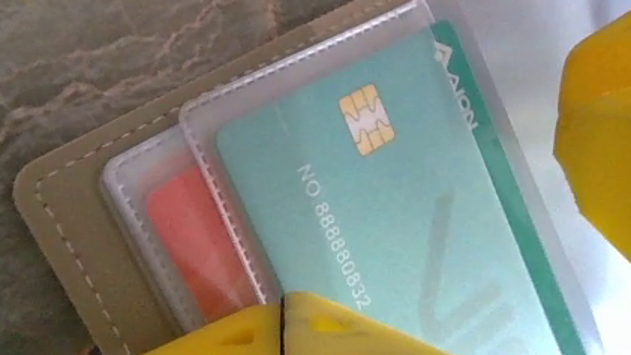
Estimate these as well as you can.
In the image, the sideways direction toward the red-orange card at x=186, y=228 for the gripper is left.
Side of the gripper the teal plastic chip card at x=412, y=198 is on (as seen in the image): right
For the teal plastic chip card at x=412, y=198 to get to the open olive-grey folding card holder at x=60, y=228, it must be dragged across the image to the left.
